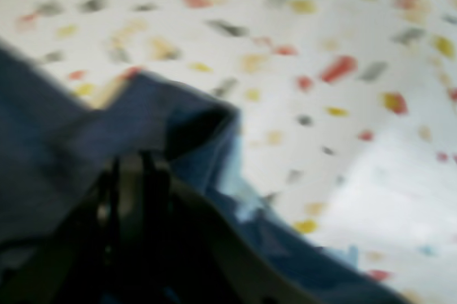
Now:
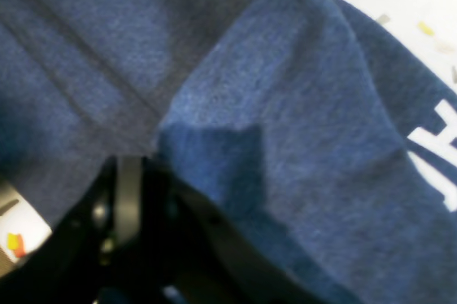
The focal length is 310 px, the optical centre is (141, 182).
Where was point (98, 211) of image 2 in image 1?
on the gripper
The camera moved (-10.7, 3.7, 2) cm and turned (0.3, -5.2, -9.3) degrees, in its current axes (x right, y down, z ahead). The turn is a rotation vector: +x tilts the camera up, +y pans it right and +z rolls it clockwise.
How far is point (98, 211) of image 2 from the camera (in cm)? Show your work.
Same point in image 1: it moves with the camera, so can't triangulate
Estimated depth ≈ 8.8 cm
